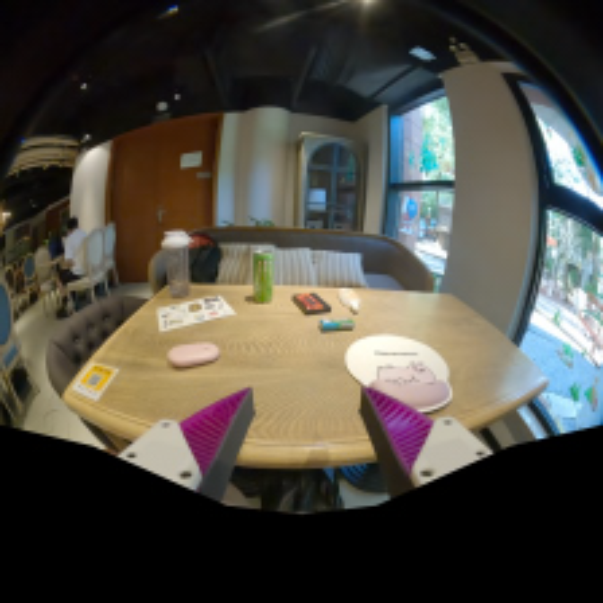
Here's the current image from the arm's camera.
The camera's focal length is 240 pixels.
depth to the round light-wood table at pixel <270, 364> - 17 inches.
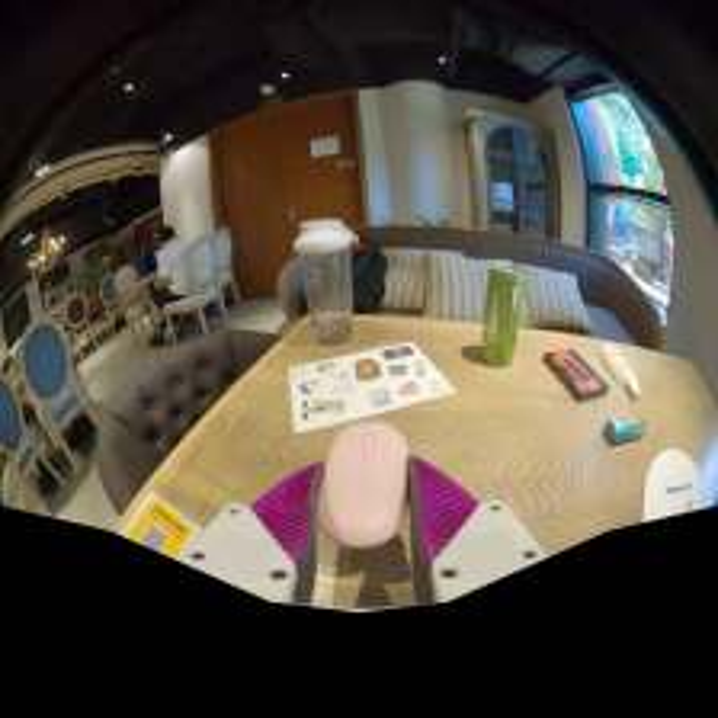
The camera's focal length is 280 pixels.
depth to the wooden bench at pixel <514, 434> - 11 inches.
